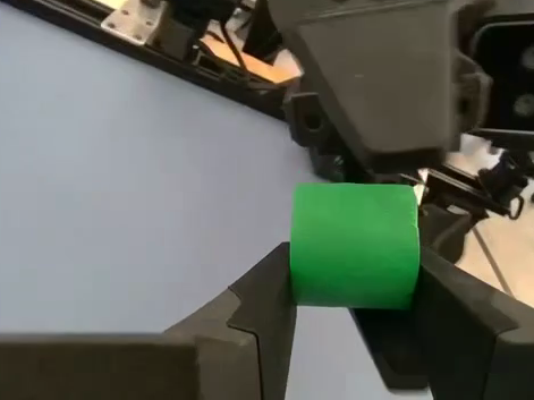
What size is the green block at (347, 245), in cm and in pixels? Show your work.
Actual span ≈ 3.0 cm
Endpoints: (290, 244), (418, 247)
Apparent span = √((418 - 290)² + (247 - 244)²) = 128 px
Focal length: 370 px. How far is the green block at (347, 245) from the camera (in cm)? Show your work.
Depth = focal length × actual span / apparent span = 370 × 3.0 / 128 = 8.7 cm
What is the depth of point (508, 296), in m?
0.07
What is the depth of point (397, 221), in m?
0.09
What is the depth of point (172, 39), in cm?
45.4
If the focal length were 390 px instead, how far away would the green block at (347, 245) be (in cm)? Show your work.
Depth = focal length × actual span / apparent span = 390 × 3.0 / 128 = 9.1 cm
